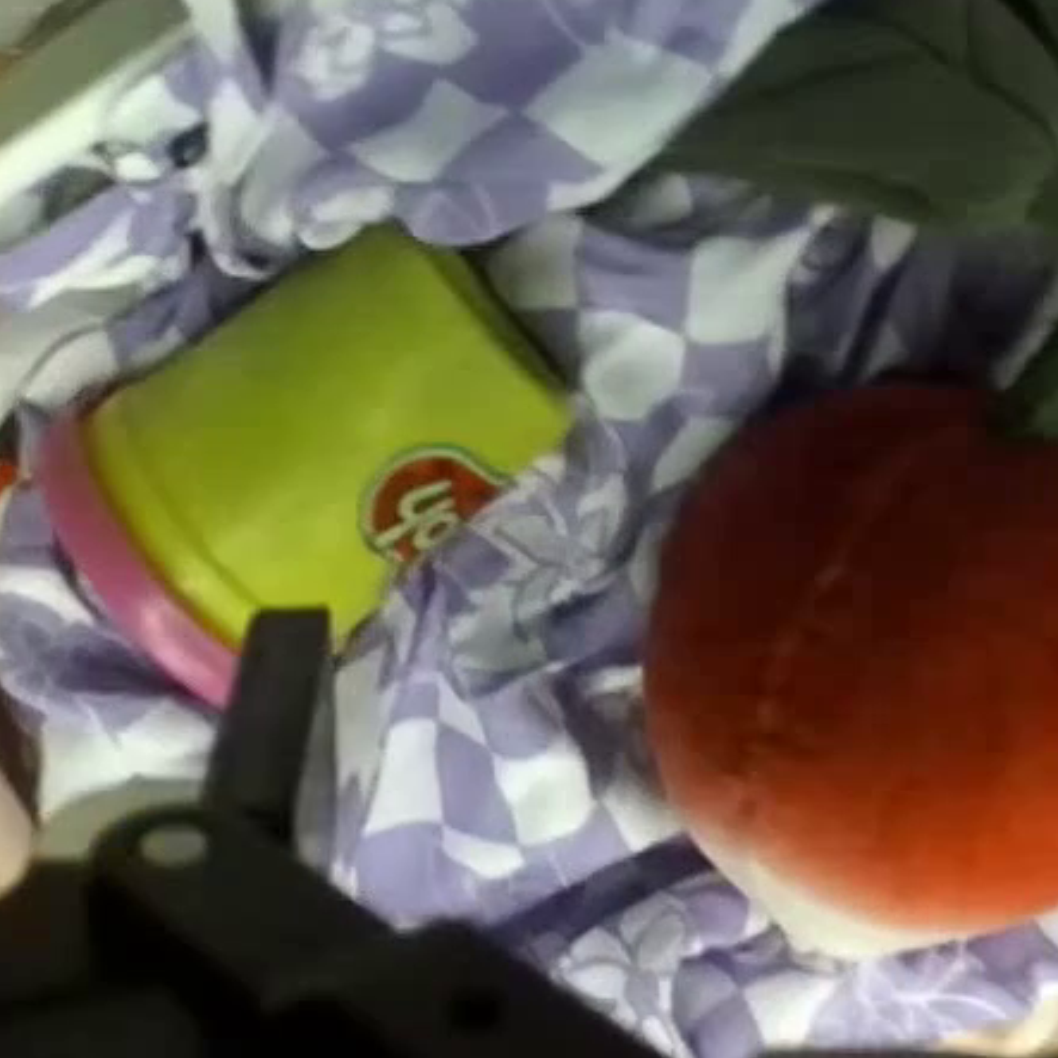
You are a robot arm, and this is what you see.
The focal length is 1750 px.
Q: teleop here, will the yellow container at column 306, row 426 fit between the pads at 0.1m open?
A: Yes.
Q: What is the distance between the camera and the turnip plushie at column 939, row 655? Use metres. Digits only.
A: 0.204
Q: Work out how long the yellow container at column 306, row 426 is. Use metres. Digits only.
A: 0.061
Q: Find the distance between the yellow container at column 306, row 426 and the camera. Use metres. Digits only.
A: 0.213
